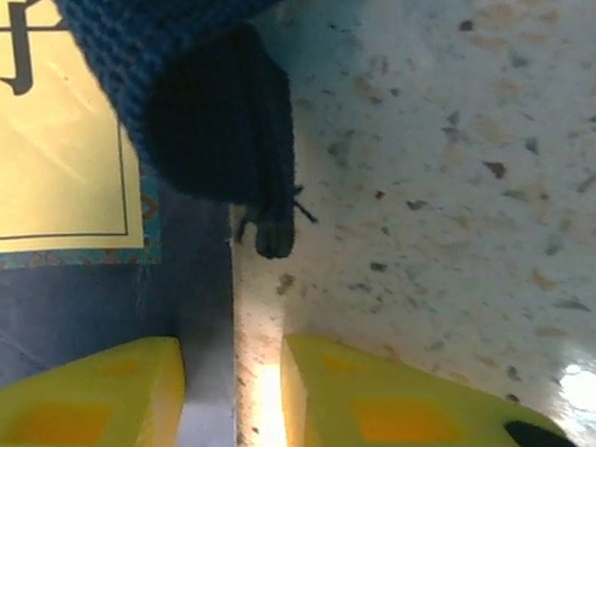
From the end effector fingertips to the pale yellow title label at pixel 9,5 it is 6.4 centimeters.
